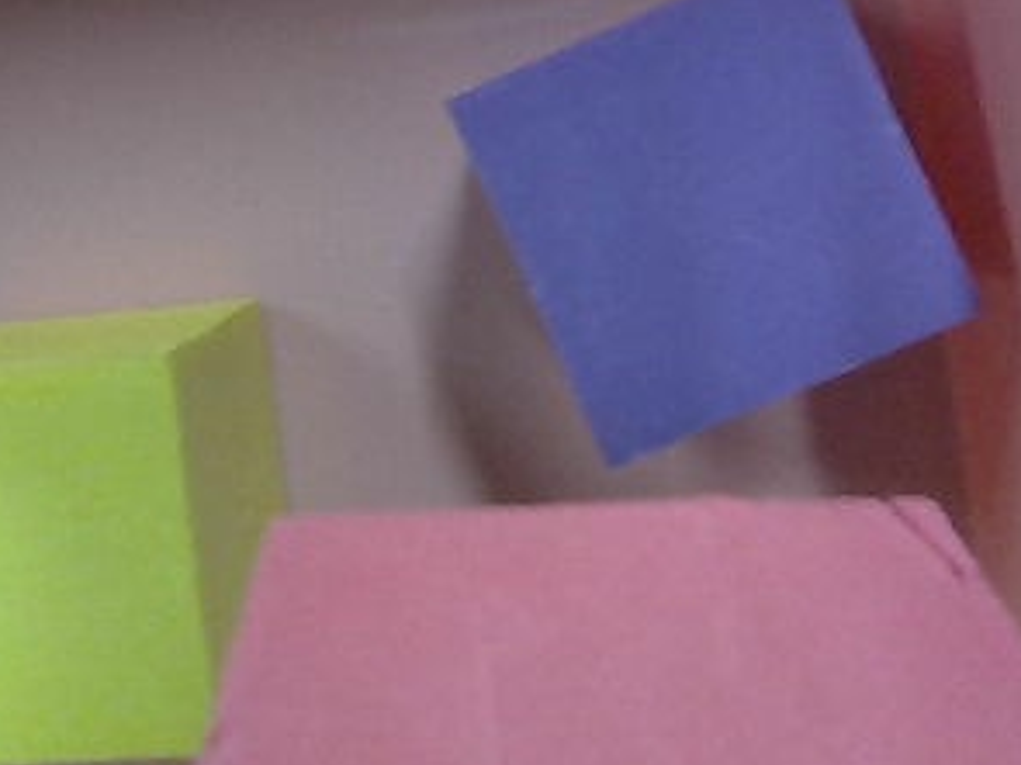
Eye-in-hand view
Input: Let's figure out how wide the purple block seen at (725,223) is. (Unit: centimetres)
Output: About 6.0 cm across.
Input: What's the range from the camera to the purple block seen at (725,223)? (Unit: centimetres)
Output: Somewhere near 23.8 cm.
